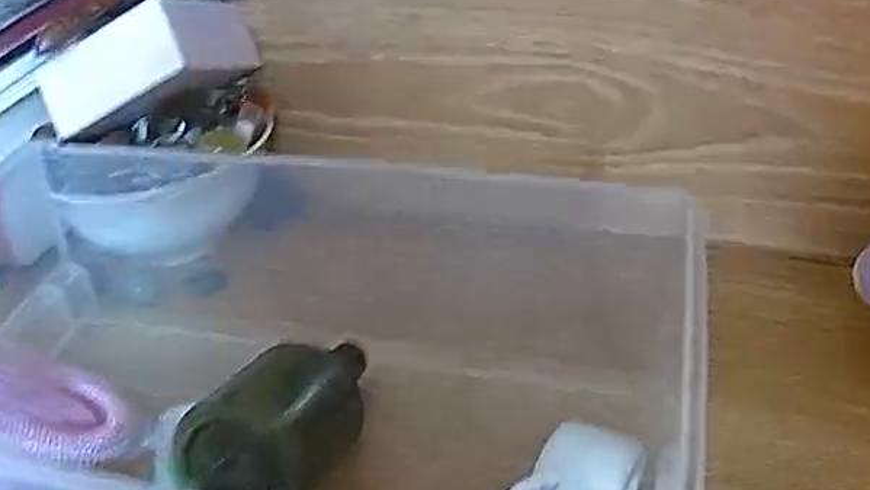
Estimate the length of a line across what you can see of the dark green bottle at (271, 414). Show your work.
Physical span ≈ 3.8 cm
Endpoints: (232, 378), (330, 467)
Span in the image = √((330 - 232)² + (467 - 378)²) = 132 px
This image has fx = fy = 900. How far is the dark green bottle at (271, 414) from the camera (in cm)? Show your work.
Distance = focal length × physical span / span in the image = 900 × 3.8 / 132 = 25.9 cm
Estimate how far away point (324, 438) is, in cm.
26.1
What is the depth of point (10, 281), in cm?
33.0
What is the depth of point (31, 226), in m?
0.34
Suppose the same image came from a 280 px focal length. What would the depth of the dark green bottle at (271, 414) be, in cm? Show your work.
Distance = focal length × physical span / span in the image = 280 × 3.8 / 132 = 8.1 cm
